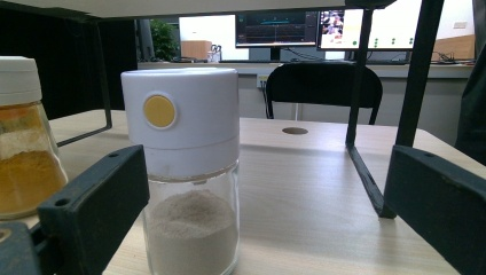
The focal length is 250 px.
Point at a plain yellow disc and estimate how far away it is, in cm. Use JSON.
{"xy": [159, 109], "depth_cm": 11.7}
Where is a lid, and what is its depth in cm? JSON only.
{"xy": [18, 77], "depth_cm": 20.6}
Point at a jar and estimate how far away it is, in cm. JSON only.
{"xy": [32, 174], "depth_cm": 22.5}
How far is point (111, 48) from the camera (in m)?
1.428
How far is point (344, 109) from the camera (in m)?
1.553
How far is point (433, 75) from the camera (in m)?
1.388
